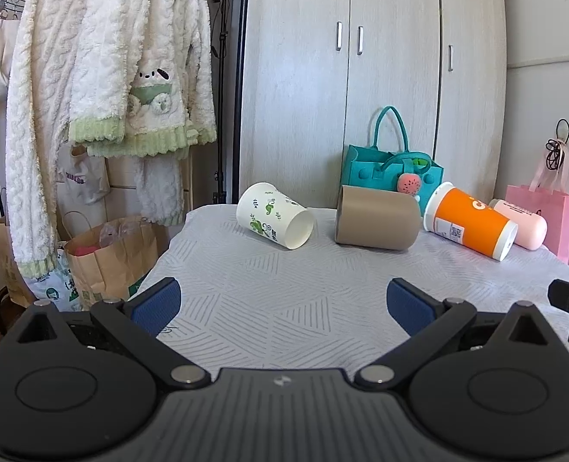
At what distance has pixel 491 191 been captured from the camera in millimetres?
1136

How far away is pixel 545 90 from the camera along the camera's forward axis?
0.787 m

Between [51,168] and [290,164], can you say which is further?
[290,164]

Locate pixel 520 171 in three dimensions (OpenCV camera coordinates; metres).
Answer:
(0.917, -0.213, 0.987)

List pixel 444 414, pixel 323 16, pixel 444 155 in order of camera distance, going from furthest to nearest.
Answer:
pixel 444 155
pixel 323 16
pixel 444 414

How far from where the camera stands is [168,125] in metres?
0.658

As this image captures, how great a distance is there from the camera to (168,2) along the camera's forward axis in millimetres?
557

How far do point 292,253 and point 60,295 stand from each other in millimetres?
926

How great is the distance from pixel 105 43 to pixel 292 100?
1.995 feet

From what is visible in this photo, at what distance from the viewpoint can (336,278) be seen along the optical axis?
0.334m

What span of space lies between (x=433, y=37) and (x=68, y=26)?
1.138 m

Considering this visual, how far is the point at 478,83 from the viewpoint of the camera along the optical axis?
3.156 ft

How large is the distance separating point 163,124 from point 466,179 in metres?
1.077

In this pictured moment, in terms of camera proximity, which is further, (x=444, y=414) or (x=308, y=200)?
(x=308, y=200)

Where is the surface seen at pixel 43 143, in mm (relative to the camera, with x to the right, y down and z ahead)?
(-605, -207, 620)

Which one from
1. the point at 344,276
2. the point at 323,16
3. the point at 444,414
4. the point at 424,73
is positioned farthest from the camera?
the point at 424,73

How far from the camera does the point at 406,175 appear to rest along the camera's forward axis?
834 mm

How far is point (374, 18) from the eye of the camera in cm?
85.8

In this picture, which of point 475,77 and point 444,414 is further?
point 475,77

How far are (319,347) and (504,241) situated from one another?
1.008 feet

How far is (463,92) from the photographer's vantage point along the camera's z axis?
3.186 ft

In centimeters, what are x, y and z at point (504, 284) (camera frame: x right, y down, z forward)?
(26.6, 7.0, 32.0)

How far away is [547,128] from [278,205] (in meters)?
1.078
